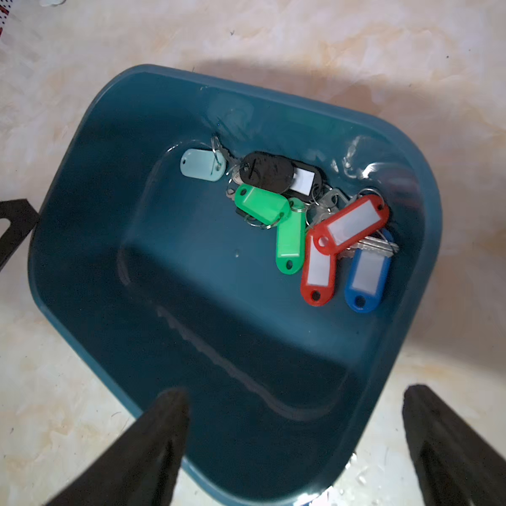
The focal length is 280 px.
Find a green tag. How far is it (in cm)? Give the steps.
Location: (291, 227)
Opposite edges: (289, 274), (292, 198)
Span in the image = √((292 − 289)² + (274 − 198)²) = 76 px
Real span ≈ 4.8 cm
Distance from the camera = focal length × real span / span in the image = 280 × 4.8 / 76 = 17.7 cm
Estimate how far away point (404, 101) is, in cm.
18.6
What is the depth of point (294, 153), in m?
0.187
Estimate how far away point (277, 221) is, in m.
0.192
